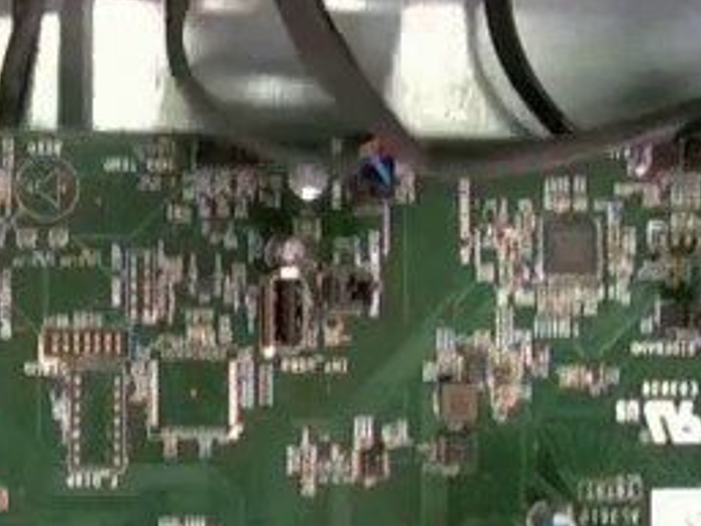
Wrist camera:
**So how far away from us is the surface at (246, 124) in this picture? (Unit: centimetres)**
22.5 cm

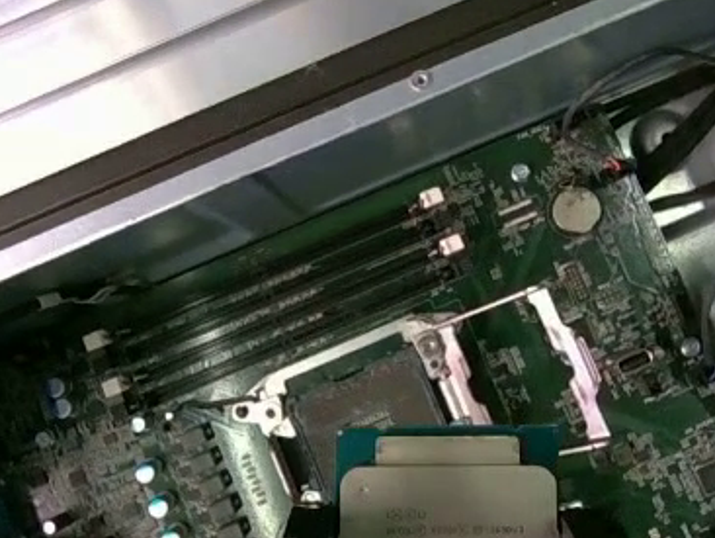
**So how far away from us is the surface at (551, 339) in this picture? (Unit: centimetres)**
31.6 cm

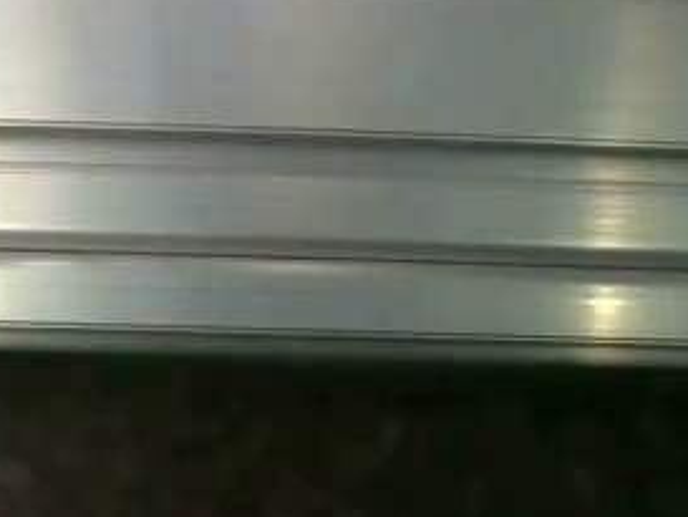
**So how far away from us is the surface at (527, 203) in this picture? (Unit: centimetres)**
23.1 cm

